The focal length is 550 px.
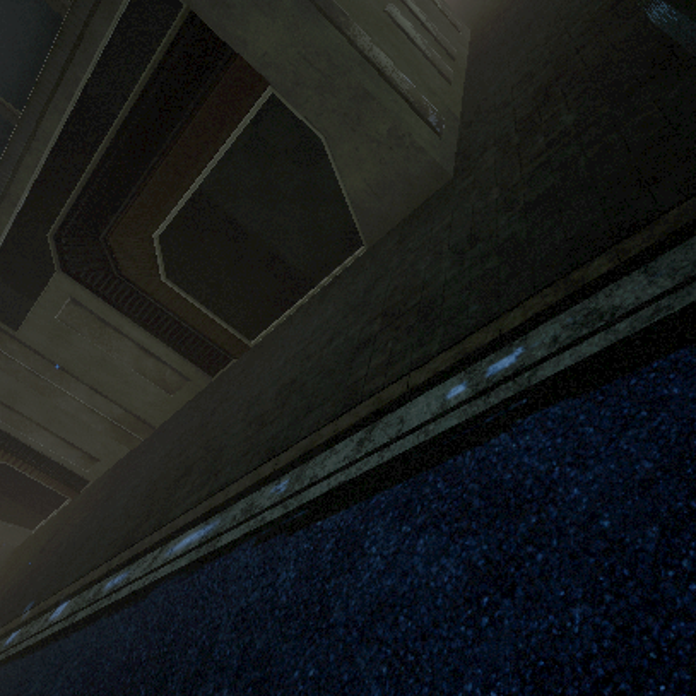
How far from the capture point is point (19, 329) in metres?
14.4

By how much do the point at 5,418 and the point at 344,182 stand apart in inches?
540

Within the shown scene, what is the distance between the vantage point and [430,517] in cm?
442

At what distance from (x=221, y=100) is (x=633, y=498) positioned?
8.87m

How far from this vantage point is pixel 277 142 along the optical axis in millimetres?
9633

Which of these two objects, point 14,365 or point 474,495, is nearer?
point 474,495

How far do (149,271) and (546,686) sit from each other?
1129cm

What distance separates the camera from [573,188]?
5.76 m

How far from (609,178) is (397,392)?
310 centimetres

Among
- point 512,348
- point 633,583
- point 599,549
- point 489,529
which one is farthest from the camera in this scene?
point 512,348

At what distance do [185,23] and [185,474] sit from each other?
25.8 feet

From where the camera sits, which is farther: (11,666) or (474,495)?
(11,666)

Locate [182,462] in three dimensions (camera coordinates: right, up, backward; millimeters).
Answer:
(-3351, -2295, -11358)

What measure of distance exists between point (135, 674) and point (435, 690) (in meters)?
4.99

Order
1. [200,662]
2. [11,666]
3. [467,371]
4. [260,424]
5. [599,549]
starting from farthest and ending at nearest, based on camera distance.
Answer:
1. [11,666]
2. [260,424]
3. [200,662]
4. [467,371]
5. [599,549]

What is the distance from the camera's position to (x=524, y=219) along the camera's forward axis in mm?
6228

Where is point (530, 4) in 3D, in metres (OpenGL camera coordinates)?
(4.66, 8.75, -13.33)

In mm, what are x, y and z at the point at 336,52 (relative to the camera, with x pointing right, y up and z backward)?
(-185, 4743, -8517)

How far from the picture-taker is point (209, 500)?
8.71 m

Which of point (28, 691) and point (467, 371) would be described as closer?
point (467, 371)

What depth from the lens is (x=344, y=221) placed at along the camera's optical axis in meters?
10.4

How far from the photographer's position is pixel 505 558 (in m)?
3.59

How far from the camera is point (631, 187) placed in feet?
16.2
